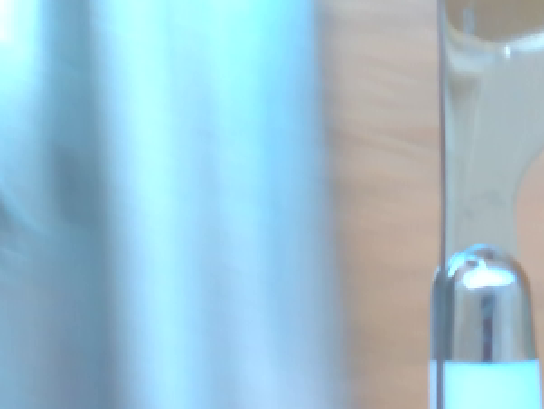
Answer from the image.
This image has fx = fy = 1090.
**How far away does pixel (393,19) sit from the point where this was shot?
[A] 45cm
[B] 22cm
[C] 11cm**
B

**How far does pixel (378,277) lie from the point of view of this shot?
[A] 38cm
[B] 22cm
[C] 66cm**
B

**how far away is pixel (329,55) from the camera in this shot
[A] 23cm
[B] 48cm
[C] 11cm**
A

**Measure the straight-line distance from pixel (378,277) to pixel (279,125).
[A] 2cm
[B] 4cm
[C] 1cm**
B

